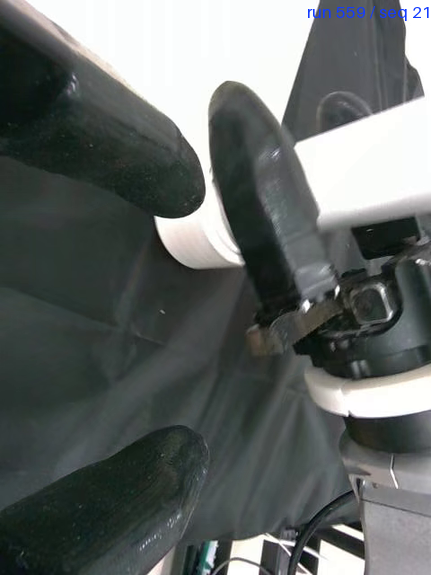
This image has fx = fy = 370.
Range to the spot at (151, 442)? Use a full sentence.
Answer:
The z-distance from the camera to the spot at (151, 442) is 9.0cm.
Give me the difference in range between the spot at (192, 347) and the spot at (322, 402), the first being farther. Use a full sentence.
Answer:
With the spot at (322, 402) set to zero depth, the spot at (192, 347) sits at 9.9cm.
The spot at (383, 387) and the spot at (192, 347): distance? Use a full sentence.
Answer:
The 3D distance between the spot at (383, 387) and the spot at (192, 347) comes to 12.8cm.
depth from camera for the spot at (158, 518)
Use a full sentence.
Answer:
Looking through the camera, the spot at (158, 518) is about 6.8cm away.
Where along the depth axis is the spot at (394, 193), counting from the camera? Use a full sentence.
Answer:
From the lens, the spot at (394, 193) is about 10.2cm away.
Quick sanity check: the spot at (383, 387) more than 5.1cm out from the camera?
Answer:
yes
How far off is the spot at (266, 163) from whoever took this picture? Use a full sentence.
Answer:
Along the camera's viewing axis, the spot at (266, 163) is 9.0cm out.
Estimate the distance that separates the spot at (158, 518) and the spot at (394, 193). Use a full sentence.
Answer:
The vector from the spot at (158, 518) to the spot at (394, 193) has a length of 10.0cm.
